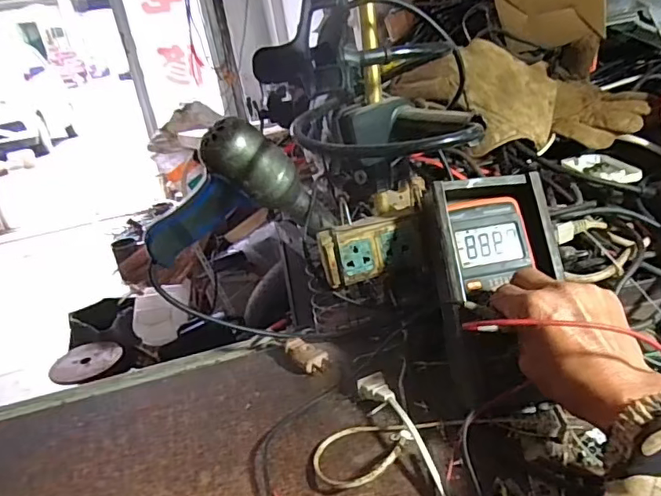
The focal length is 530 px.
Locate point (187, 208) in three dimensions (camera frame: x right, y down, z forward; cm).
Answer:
(-13.4, -3.7, 50.6)

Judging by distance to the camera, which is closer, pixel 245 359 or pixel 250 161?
pixel 250 161

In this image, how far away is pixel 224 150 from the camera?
0.481 meters

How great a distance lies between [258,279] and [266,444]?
4.663 feet

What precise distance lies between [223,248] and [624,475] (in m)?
1.783

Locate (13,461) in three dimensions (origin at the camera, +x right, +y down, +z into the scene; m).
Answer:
(-0.275, 0.186, 0.483)

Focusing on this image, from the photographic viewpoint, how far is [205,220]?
1.683ft

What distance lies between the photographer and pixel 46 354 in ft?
7.413

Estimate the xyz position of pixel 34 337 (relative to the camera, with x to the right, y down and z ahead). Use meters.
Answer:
(-1.274, 0.389, 2.388)

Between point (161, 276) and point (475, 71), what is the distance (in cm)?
158.6

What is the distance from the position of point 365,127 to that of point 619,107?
38.2 cm

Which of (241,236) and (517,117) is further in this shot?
(241,236)

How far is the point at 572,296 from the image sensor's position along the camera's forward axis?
1.190ft

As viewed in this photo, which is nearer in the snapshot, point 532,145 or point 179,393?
point 179,393

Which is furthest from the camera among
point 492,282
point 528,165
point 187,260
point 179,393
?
point 187,260

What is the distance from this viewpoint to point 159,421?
19.95 inches

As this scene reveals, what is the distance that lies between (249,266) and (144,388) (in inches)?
52.23

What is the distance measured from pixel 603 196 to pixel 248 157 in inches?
16.19

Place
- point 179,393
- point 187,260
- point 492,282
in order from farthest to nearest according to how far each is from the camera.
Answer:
point 187,260
point 179,393
point 492,282

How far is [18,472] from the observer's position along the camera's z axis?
47.0cm

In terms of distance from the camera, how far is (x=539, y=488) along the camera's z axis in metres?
0.380

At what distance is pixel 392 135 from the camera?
0.514m

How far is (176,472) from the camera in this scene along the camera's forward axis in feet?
1.471
